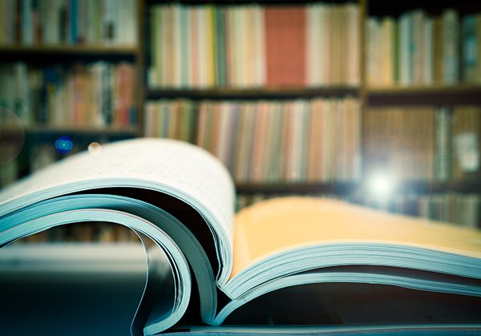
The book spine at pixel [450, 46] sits 1.570 metres from the camera.
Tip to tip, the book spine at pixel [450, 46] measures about 0.205 metres.
